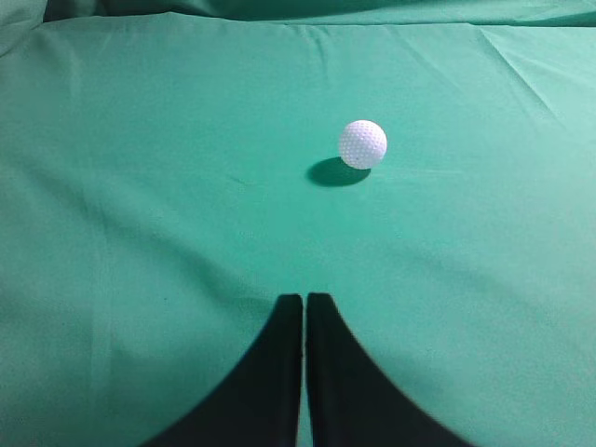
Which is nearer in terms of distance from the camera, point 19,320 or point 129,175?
point 19,320

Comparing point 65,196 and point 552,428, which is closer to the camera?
point 552,428

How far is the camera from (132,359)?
0.23 m

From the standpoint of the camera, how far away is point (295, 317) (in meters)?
0.10

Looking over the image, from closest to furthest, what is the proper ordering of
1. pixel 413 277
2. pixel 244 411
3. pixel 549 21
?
pixel 244 411, pixel 413 277, pixel 549 21

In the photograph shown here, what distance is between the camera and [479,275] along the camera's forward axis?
0.28 meters

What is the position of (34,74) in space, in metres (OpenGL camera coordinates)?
(-0.233, 0.119, -0.409)

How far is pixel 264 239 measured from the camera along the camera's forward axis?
28.4cm

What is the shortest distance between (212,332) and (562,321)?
0.20 m

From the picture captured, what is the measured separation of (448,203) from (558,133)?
0.15m

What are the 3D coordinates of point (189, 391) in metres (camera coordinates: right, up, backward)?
(-0.052, -0.087, -0.219)

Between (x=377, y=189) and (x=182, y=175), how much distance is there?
0.455 feet

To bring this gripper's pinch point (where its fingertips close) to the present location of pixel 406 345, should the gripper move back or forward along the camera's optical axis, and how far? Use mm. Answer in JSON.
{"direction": "forward", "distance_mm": 124}

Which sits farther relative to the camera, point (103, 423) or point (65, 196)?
point (65, 196)

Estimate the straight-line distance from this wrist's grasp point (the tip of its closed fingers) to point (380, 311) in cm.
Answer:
14.6

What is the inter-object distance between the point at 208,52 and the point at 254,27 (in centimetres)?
7.6

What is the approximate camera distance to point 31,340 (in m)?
0.23

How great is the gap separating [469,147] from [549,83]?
15.5 centimetres

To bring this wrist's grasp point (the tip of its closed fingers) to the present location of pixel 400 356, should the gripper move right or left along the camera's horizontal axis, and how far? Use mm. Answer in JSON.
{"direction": "right", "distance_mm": 52}

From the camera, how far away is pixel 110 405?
21.3 centimetres

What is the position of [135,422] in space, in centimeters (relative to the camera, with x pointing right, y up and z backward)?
(-7.3, -9.7, -20.9)

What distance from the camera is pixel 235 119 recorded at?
1.241 ft

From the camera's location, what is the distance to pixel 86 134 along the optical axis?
34.9cm

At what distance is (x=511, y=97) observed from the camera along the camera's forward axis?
0.43 metres

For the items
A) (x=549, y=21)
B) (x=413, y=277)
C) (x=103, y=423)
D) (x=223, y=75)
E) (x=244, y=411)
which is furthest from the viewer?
(x=549, y=21)

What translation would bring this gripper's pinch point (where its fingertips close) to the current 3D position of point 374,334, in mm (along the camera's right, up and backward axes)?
(39, -37, -127)

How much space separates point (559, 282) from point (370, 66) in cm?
27.1
